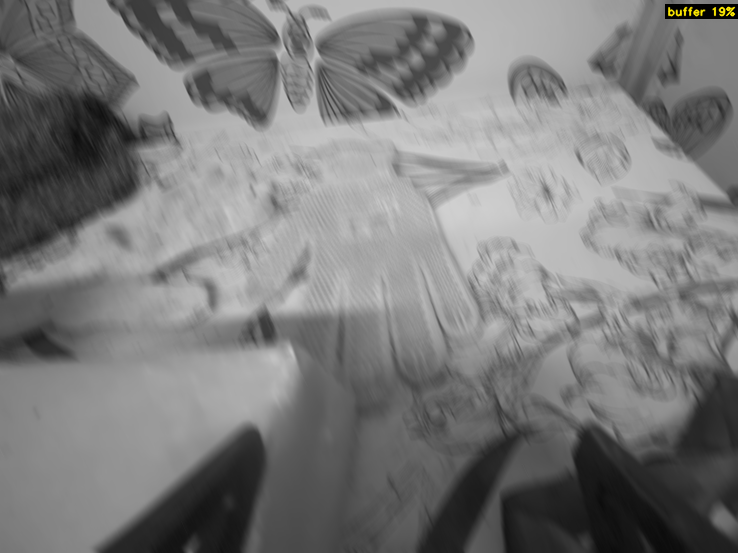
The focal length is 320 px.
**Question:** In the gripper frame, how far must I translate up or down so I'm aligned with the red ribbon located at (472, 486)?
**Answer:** Down: 6.4 cm

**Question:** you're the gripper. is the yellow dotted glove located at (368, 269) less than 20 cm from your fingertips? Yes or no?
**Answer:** Yes

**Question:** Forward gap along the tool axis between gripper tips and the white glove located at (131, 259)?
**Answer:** Around 16.6 cm

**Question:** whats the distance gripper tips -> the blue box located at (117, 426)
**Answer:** Around 10.0 cm

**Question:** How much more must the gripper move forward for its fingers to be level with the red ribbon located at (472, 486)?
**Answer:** Around 2.6 cm

